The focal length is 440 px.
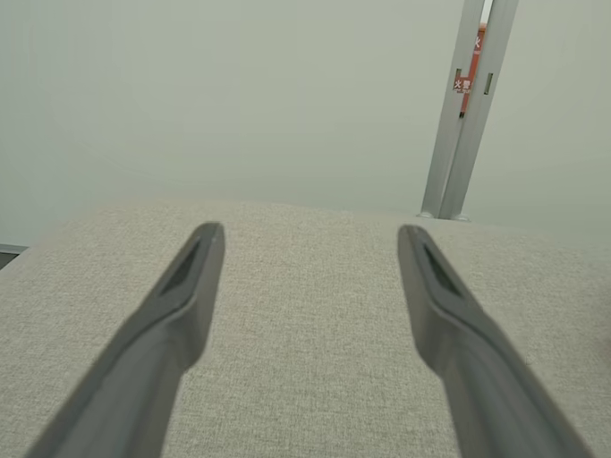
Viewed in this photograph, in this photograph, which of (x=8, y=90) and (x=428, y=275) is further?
(x=8, y=90)

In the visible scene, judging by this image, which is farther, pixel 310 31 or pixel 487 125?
pixel 487 125

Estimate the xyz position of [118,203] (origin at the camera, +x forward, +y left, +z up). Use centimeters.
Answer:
(50.7, 22.0, 3.0)

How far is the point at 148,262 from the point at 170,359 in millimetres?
323

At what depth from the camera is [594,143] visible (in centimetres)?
74.4

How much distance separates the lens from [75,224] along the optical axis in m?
0.459

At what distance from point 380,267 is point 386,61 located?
1.455ft

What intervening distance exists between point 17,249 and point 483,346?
3.424ft

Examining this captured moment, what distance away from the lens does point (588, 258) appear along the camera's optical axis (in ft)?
1.456

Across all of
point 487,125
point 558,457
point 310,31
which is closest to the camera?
point 558,457

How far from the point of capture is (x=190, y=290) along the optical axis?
0.084m

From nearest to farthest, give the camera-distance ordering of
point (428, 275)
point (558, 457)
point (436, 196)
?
point (558, 457)
point (428, 275)
point (436, 196)

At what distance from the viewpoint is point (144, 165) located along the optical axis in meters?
0.803

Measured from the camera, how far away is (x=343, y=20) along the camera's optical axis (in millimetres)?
677

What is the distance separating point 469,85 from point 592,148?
24.8 centimetres

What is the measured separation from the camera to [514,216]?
814mm

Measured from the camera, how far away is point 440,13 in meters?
0.666

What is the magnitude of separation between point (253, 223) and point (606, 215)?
0.701 m

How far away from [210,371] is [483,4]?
2.200 ft

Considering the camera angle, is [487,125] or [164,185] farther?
[164,185]

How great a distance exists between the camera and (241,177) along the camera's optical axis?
2.644ft

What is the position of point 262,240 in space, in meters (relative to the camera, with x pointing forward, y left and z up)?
(0.422, 0.041, -0.011)

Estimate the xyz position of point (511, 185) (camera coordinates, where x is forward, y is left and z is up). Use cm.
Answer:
(79.0, -37.1, 7.9)
